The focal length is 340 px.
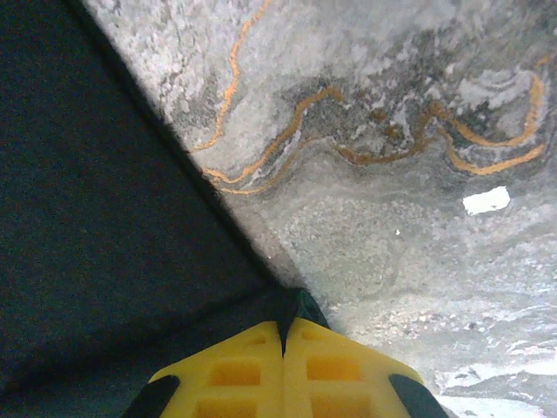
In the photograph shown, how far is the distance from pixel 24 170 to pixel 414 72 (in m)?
0.10

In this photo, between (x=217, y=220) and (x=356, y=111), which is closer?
(x=356, y=111)

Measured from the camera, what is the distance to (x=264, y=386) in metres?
0.06

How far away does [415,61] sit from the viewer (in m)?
0.06

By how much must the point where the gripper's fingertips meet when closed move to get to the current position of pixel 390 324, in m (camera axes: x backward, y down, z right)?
(-0.004, -0.002, 0.031)

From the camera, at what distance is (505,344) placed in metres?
0.09

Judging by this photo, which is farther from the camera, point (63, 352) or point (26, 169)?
point (63, 352)

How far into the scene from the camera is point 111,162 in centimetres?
8.4

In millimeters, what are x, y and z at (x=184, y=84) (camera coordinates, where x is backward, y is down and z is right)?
(-72, -27, -20)

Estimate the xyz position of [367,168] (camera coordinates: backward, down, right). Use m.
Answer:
(-0.074, -0.009, 0.019)

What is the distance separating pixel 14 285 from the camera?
0.12 metres

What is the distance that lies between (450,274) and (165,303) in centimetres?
8.3

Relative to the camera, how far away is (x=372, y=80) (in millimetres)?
64

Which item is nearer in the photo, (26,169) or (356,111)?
(356,111)

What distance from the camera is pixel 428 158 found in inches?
2.74

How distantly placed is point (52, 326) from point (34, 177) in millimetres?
64

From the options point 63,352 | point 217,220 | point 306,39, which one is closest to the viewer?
point 306,39

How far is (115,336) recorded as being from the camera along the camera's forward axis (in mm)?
121

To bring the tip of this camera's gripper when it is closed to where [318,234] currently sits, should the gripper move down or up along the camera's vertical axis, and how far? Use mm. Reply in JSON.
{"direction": "up", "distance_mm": 29}

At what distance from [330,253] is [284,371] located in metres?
0.03

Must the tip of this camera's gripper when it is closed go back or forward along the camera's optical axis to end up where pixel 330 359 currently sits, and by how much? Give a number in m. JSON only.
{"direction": "back", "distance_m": 0.022}

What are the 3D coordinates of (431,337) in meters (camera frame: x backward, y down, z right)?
(-0.096, 0.036, 0.043)

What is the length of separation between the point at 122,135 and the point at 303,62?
4.5 cm

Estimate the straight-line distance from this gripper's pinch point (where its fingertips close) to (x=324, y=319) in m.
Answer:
0.01

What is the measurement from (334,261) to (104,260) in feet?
0.22

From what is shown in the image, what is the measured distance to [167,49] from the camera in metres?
0.07

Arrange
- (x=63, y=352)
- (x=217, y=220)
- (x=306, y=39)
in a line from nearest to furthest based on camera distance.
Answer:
1. (x=306, y=39)
2. (x=217, y=220)
3. (x=63, y=352)
